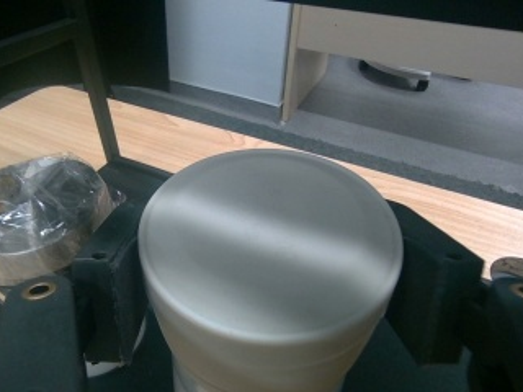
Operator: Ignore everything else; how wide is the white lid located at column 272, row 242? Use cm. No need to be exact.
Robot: Roughly 6 cm.
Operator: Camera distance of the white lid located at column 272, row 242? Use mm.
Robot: About 76 mm from the camera.
